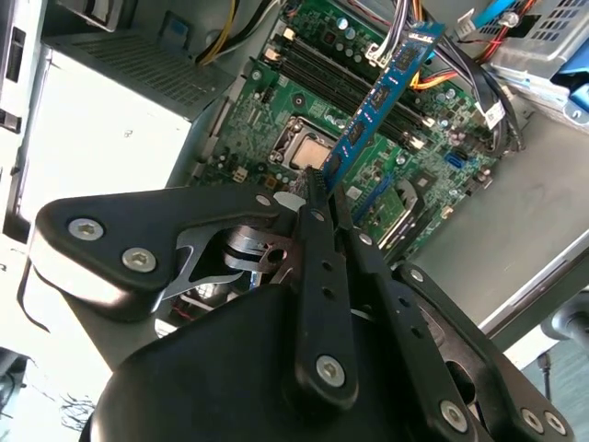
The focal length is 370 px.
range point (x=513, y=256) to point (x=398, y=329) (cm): 25.5
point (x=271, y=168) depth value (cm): 36.3
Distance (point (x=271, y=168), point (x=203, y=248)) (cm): 26.7
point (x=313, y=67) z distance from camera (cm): 30.9
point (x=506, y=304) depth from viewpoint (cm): 24.7
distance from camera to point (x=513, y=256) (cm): 29.0
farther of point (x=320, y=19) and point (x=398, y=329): point (x=320, y=19)
